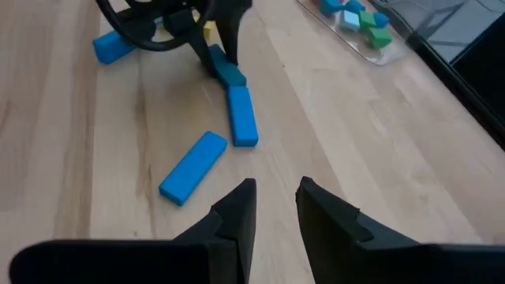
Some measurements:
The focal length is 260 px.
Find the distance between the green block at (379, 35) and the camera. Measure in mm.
442 mm, roughly.

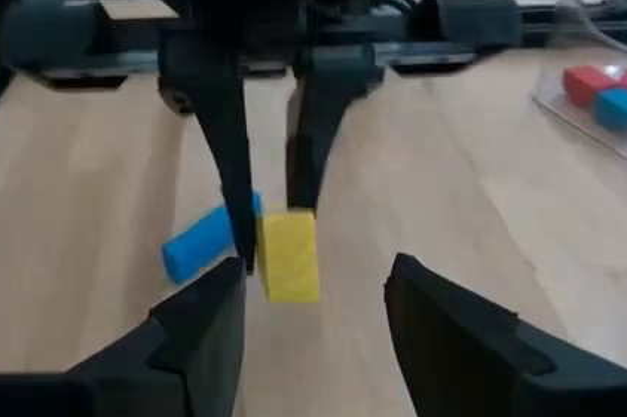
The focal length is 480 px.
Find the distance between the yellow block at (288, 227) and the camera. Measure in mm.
155 mm, roughly.

